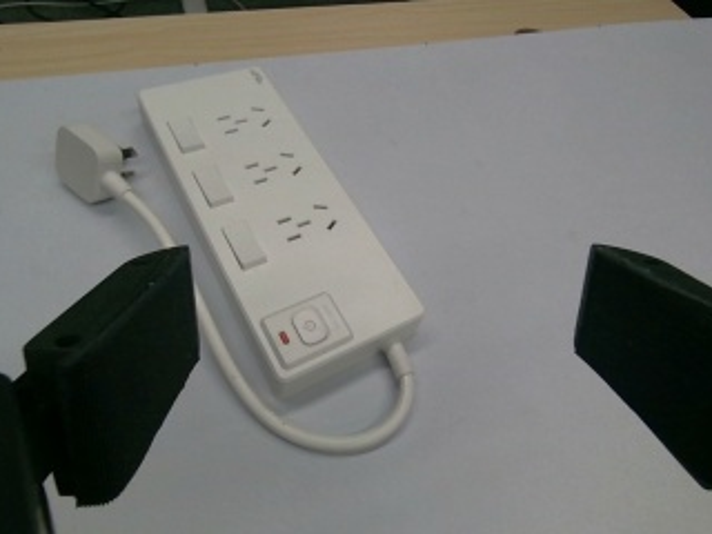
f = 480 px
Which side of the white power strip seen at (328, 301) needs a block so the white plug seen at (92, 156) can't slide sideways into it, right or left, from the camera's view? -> left
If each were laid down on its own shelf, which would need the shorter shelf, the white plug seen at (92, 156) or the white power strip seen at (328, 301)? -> the white plug
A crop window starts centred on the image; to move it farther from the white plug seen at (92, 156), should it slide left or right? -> right
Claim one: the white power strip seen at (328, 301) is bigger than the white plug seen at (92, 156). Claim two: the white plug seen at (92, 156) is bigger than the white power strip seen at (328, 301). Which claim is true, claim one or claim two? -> claim one
